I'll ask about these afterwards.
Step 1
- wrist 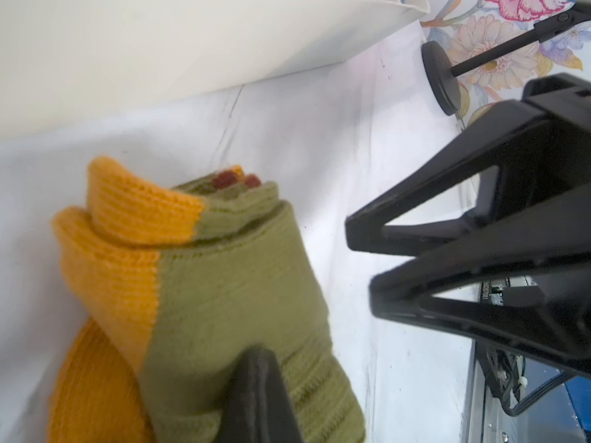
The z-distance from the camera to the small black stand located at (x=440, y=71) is fifty centimetres.
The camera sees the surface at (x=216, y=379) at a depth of eight centimetres.
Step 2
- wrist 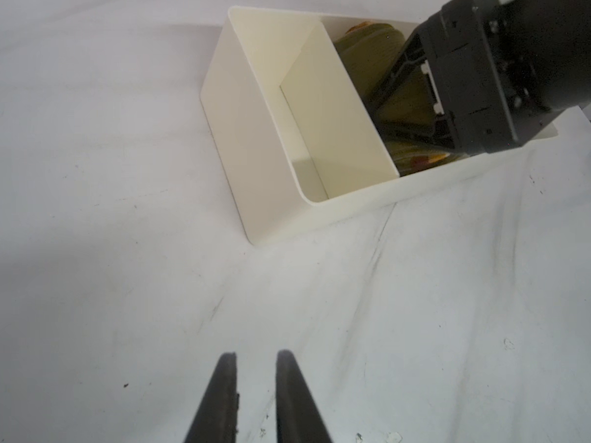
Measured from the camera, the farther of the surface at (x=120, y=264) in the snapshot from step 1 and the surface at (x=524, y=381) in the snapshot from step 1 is the surface at (x=524, y=381) in the snapshot from step 1.
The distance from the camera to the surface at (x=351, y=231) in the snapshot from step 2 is twenty-five centimetres.
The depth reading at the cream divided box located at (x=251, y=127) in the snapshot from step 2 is eighteen centimetres.
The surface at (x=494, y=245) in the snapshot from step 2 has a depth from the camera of thirty-three centimetres.
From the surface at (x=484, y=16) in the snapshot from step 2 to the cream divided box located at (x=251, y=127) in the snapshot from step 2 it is twelve centimetres.
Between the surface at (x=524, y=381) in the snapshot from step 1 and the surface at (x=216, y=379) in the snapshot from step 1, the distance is forty-seven centimetres.
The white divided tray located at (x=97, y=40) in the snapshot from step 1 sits six centimetres from the camera.
